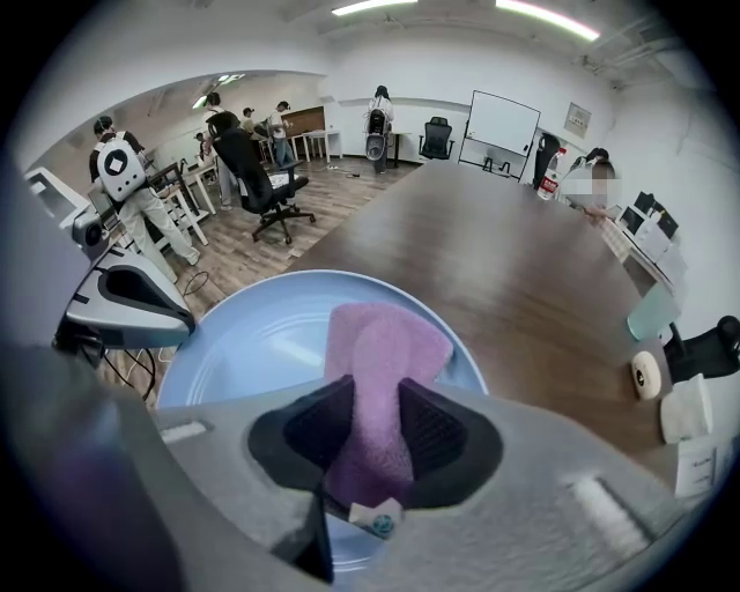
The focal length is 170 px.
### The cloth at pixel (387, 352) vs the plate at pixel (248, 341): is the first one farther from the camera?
No.

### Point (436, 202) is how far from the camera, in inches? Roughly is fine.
14 in.

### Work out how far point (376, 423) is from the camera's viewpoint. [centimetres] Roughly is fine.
9 cm.

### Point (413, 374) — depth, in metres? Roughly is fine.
0.10 m.

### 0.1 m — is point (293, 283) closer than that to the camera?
No.

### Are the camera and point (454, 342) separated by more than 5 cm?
Yes.

